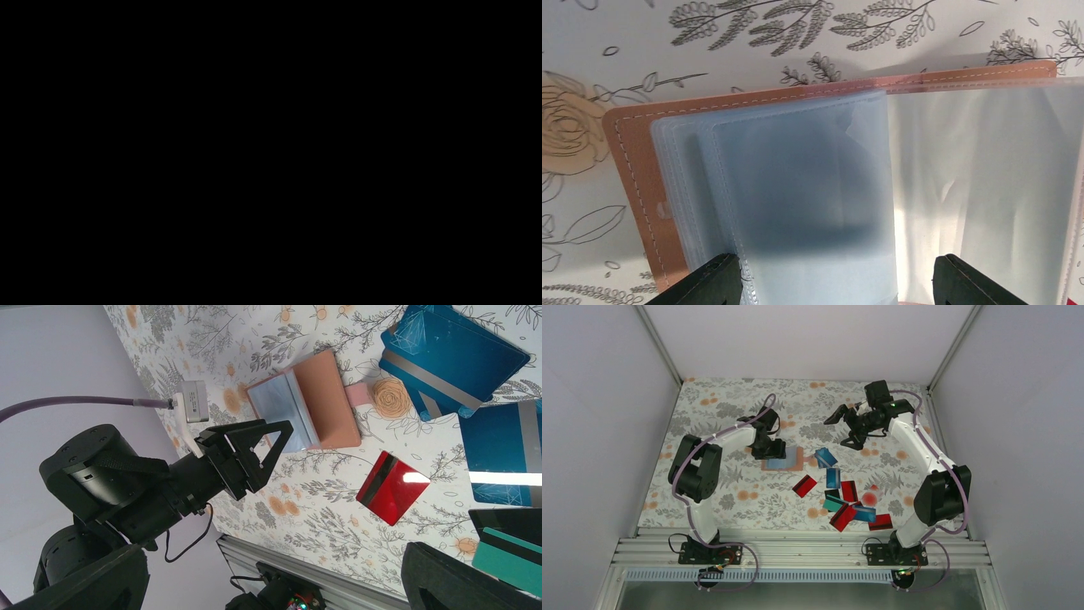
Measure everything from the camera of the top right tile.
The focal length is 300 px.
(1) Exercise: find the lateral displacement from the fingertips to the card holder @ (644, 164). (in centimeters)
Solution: left 6.0 cm
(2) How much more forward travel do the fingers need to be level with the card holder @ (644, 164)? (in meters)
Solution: 0.009 m
